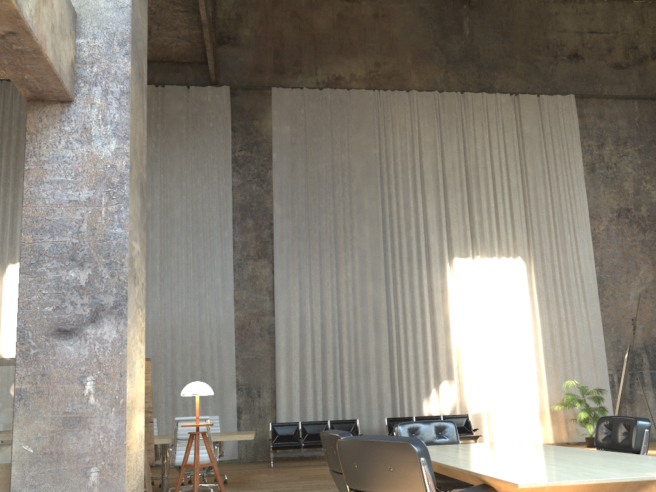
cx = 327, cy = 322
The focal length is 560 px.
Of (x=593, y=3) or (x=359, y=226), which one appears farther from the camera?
(x=593, y=3)

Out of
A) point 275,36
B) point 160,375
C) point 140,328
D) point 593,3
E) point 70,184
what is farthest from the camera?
point 593,3

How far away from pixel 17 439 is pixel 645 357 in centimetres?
1381

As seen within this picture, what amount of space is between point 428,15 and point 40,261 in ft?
44.7

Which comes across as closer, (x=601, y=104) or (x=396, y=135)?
(x=396, y=135)

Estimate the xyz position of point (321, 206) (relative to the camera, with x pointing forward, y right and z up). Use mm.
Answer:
(13025, -141, 2673)

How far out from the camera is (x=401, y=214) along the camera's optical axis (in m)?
13.2

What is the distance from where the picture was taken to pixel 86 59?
13.6ft

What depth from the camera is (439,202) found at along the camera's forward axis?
13.4 m

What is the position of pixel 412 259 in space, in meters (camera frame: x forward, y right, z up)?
(13.07, 1.97, 1.45)

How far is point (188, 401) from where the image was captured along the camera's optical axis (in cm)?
1200

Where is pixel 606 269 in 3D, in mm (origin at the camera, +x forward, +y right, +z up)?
(13812, 6845, 1294)

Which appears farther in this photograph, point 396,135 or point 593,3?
point 593,3

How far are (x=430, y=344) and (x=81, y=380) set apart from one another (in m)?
9.96

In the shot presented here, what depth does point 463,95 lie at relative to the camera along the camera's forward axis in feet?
45.8

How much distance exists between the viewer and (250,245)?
12.9m

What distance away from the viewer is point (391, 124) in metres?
13.6

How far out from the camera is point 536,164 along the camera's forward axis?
45.5 ft

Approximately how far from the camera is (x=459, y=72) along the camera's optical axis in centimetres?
1422

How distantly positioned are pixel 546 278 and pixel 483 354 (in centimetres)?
246

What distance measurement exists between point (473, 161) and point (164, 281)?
7857mm

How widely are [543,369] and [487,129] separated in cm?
601

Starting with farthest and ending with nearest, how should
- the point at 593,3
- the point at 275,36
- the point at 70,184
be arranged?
the point at 593,3 → the point at 275,36 → the point at 70,184
